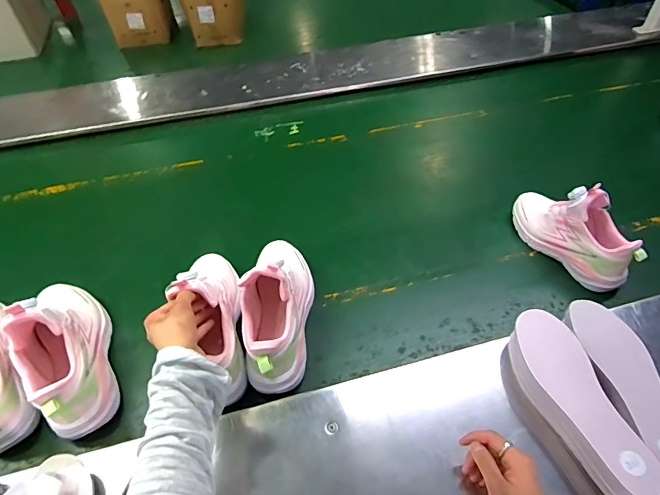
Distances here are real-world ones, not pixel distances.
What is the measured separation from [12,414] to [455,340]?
2.064 ft

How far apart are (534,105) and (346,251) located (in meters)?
0.78

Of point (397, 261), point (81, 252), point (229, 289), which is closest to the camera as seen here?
point (229, 289)

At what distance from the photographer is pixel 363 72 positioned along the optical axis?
46.23 inches

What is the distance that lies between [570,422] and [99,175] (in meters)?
1.02

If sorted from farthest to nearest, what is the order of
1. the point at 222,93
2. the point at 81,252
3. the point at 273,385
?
the point at 222,93 > the point at 81,252 > the point at 273,385

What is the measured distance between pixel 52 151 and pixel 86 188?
0.538ft

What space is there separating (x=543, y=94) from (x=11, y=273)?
1.38m

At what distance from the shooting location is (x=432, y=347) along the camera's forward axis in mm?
643

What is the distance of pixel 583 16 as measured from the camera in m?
1.27

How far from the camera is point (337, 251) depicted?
802mm

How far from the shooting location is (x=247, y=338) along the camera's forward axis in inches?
22.73

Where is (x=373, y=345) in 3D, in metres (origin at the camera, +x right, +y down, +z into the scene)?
(0.069, 0.155, 0.653)

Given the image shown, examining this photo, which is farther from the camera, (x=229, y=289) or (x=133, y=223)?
(x=133, y=223)

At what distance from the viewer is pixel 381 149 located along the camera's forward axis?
98.8 cm

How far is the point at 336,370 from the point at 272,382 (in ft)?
0.34

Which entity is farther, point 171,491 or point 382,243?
point 382,243

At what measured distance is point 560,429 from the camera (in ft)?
1.68

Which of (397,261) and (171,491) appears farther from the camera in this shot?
(397,261)

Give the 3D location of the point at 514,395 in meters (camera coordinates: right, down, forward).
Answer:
(0.268, 0.215, 0.589)

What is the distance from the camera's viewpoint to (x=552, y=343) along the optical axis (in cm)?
54.6

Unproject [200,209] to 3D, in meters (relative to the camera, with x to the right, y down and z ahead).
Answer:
(-0.282, -0.082, 0.924)

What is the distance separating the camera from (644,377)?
51.6cm
